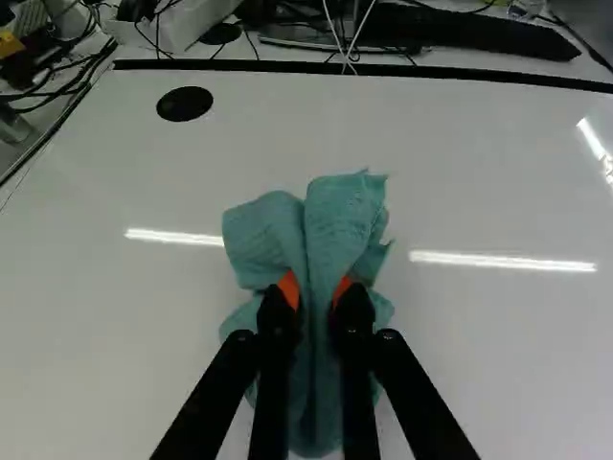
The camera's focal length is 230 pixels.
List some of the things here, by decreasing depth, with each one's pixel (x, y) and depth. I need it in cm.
1. black round disc: [220, 33], 44.9 cm
2. black cable: [355, 56], 41.5 cm
3. black keyboard: [388, 24], 41.0 cm
4. white box: [181, 25], 39.9 cm
5. black round disc: [191, 103], 36.2 cm

